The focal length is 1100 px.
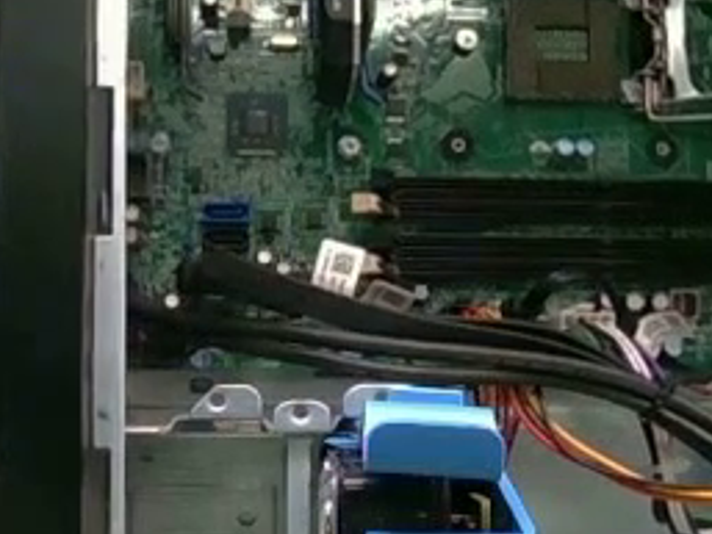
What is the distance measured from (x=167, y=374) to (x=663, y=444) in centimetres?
16.9

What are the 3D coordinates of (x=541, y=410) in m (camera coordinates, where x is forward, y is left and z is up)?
(0.327, -0.056, -0.043)

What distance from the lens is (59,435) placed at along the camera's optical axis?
21.8cm

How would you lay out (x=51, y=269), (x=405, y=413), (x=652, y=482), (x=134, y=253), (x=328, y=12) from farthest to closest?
(x=134, y=253), (x=328, y=12), (x=652, y=482), (x=51, y=269), (x=405, y=413)

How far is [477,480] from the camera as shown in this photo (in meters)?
0.131

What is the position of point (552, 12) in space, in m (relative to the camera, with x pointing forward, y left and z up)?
(0.405, -0.071, 0.091)

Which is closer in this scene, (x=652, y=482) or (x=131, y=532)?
(x=652, y=482)

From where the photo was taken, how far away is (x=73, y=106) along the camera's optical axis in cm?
22.9

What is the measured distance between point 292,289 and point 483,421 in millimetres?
194

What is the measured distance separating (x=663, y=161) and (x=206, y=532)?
0.212 meters

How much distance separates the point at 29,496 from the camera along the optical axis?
0.216m

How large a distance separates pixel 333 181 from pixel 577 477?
0.141 meters

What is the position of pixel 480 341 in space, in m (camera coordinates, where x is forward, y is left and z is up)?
(0.322, -0.037, -0.022)

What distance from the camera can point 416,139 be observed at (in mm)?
396

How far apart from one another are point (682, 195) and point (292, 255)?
0.142 meters

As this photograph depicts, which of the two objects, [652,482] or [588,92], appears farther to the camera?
[588,92]

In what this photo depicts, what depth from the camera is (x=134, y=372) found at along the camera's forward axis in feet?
1.255

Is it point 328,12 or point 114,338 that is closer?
point 114,338

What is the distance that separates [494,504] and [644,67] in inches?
11.94

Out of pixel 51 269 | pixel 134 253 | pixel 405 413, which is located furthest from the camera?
pixel 134 253

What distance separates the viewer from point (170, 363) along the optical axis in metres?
0.374

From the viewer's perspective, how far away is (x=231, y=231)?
1.253 feet

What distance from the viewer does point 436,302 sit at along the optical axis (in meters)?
0.384
